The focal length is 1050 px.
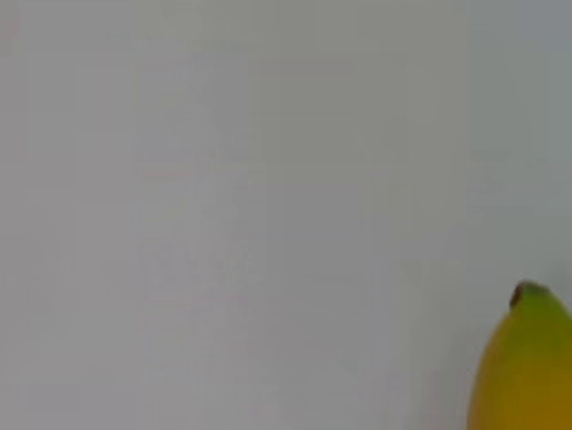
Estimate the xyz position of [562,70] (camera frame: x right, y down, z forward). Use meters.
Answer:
(0.091, -0.047, 0.340)

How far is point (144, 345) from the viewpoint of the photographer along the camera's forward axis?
312 mm

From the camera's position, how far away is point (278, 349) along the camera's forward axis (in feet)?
1.006

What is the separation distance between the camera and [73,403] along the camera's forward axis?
30.6cm

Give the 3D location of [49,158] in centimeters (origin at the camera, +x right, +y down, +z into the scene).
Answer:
(-7.6, -1.8, 34.4)

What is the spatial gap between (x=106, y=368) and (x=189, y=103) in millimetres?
91

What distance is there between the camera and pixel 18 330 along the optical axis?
31.8 cm

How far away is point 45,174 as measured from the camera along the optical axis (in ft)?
1.119

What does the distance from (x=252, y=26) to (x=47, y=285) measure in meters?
0.110

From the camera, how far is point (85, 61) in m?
0.360

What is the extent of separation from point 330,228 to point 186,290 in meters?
0.047

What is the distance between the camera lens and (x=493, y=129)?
333 mm

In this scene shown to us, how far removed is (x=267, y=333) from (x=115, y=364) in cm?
4.4

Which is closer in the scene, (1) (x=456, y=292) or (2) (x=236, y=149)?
(1) (x=456, y=292)

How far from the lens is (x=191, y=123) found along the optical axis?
1.131ft

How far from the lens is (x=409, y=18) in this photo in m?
0.355

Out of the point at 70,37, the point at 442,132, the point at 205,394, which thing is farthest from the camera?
the point at 70,37

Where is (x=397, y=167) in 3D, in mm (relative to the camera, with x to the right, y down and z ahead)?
(35, -15, 330)

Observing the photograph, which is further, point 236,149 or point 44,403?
point 236,149

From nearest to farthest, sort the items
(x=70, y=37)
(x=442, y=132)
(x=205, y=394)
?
(x=205, y=394) < (x=442, y=132) < (x=70, y=37)

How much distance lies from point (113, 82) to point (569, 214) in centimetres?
15.5

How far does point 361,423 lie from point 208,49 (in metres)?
0.138
